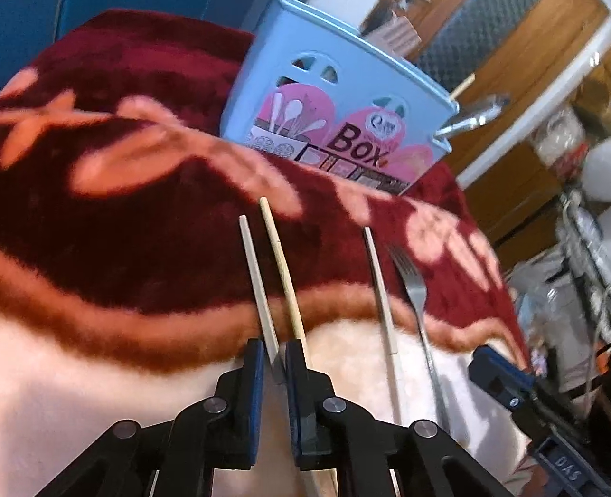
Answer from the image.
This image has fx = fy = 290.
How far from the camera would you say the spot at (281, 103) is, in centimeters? Looks like 17.5 centimeters.
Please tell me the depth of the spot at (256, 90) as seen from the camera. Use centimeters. The camera is 16.9 centimeters from the spot at (256, 90).
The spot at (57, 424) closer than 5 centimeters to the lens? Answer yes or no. no
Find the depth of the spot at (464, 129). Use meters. I'd estimate 0.244 meters.
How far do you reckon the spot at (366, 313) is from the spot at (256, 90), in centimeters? 15.4 centimeters or so.
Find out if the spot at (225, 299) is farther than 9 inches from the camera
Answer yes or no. no
